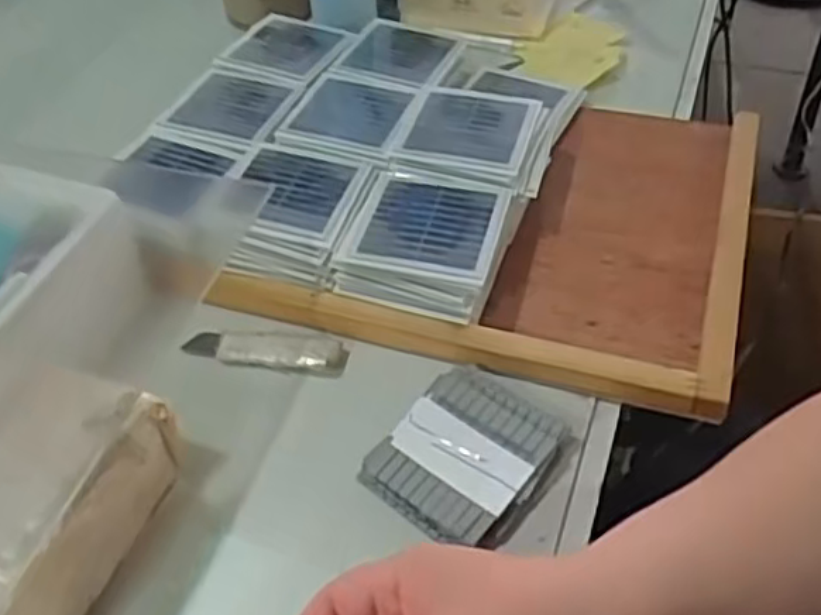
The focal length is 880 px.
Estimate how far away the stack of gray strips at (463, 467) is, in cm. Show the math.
Edge pixels: (513, 390), (410, 522)
Real span across the view ≈ 9.7 cm
Span in the image = sqrt((513 - 410)^2 + (522 - 390)^2) = 167 px
Distance from the camera = focal length * real span / span in the image = 880 * 9.7 / 167 = 51.1 cm
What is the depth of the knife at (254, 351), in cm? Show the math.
Edge pixels: (183, 343), (347, 364)
Real span across the view ≈ 11.1 cm
Span in the image = sqrt((347 - 183)^2 + (364 - 343)^2) = 165 px
Distance from the camera = focal length * real span / span in the image = 880 * 11.1 / 165 = 59.2 cm
